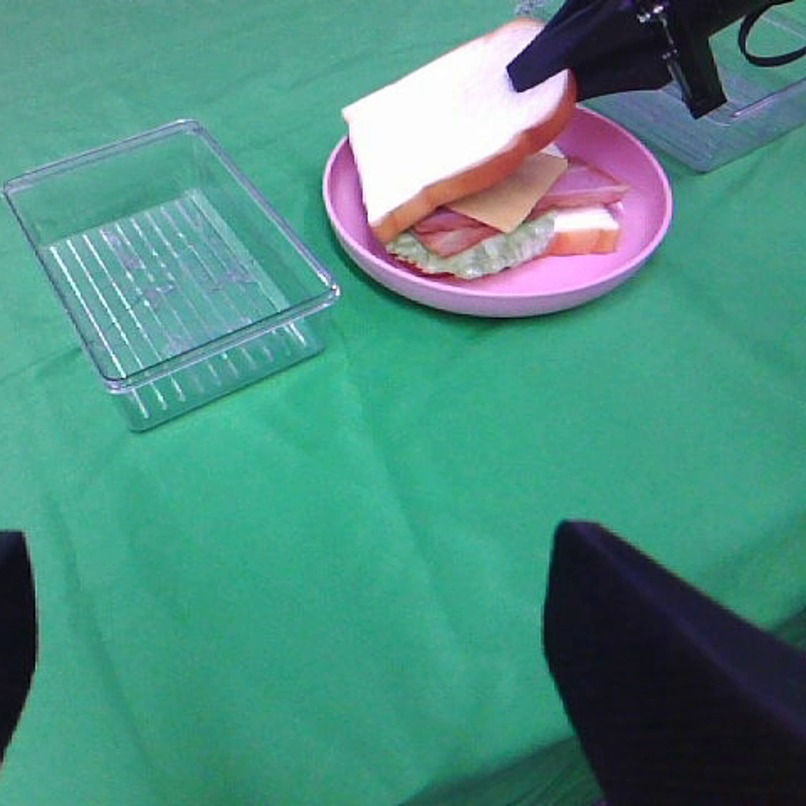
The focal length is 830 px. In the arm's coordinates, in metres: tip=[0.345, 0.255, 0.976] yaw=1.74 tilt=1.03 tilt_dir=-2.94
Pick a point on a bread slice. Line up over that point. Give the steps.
Bread slice: pixel (437, 135)
Going straight down, the gripper lands: below the picture
Offset right in the picture: about 0.081 m
Offset up in the picture: about 0.352 m
Picture right, in the arm's axes = (cos(yaw), sin(yaw)) = (cos(1.74), sin(1.74)) = (-0.168, 0.986)
Picture up, in the arm's axes = (-sin(yaw), cos(yaw)) = (-0.986, -0.168)
Move = offset right * picture right + offset up * picture up = 0.081 * (-0.168, 0.986) + 0.352 * (-0.986, -0.168) = (-0.361, 0.021) m
Target = tip + move = (0.345, 0.255) + (-0.361, 0.021) = (-0.016, 0.276) m
Length of the move = sqrt((-0.361)^2 + 0.021^2) = 0.362 m
Lined up to begin with (within 0.02 m)? 0.362 >= 0.02, so no
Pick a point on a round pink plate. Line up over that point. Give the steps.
Round pink plate: pixel (546, 284)
Going straight down, the gripper lands: below the picture
Offset right in the picture: about 0.148 m
Offset up in the picture: about 0.293 m
Picture right, in the arm's axes = (cos(yaw), sin(yaw)) = (cos(1.74), sin(1.74)) = (-0.168, 0.986)
Picture up, in the arm's axes = (-sin(yaw), cos(yaw)) = (-0.986, -0.168)
Move = offset right * picture right + offset up * picture up = 0.148 * (-0.168, 0.986) + 0.293 * (-0.986, -0.168) = (-0.314, 0.097) m
Target = tip + move = (0.345, 0.255) + (-0.314, 0.097) = (0.031, 0.352) m
Length of the move = sqrt((-0.314)^2 + 0.097^2) = 0.329 m
Lined up to begin with (within 0.02 m)? 0.329 >= 0.02, so no
